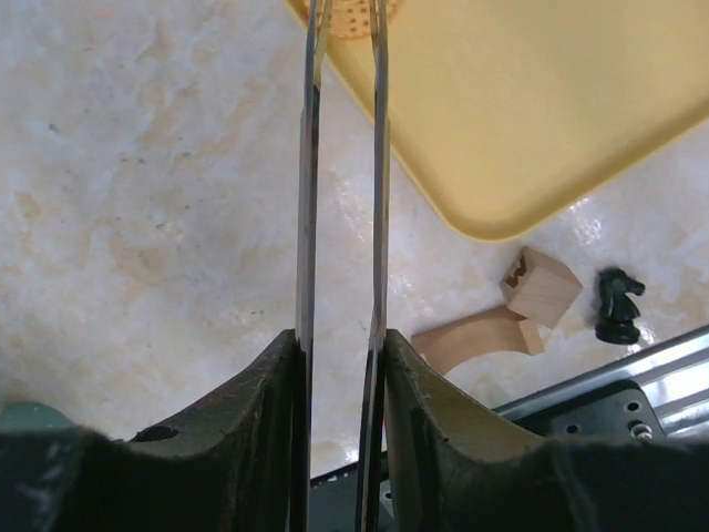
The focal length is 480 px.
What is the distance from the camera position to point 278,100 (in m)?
0.265

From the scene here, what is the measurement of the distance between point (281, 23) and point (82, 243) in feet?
0.626

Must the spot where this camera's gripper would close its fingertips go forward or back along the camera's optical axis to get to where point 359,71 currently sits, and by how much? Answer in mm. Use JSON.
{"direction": "forward", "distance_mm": 103}

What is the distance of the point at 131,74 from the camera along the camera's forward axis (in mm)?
268

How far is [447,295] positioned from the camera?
0.300 m

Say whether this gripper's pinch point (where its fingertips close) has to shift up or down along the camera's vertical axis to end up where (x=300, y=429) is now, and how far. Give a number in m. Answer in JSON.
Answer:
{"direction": "down", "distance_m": 0.021}

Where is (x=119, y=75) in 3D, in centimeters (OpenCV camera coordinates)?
(-13.3, -10.7, 26.9)

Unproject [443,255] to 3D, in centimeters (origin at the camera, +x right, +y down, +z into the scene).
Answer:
(5.4, -0.6, 29.0)

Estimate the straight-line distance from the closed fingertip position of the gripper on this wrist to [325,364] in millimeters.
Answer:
188

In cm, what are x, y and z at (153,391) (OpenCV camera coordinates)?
(-15.1, 9.4, 35.6)

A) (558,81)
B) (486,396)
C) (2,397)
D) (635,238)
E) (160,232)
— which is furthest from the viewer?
(2,397)

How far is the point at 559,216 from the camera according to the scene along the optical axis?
274 mm

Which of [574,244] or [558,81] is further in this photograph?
[574,244]

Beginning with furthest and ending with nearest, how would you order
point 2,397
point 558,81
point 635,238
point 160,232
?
1. point 2,397
2. point 160,232
3. point 635,238
4. point 558,81

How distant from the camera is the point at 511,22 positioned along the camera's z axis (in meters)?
0.236

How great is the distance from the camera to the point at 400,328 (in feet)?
1.025

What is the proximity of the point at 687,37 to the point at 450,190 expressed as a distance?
13.3 centimetres

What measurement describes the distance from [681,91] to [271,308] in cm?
26.1

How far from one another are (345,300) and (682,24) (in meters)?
0.229

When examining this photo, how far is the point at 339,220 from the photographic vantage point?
289 millimetres

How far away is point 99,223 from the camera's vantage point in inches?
12.06

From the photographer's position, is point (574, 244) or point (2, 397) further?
point (2, 397)

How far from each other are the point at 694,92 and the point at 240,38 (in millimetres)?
234

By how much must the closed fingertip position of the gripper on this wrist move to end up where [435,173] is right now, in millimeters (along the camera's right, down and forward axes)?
(50, -73, 120)

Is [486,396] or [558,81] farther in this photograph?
[486,396]

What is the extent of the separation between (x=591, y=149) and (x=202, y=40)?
0.711ft

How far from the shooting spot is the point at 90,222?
30.7 centimetres
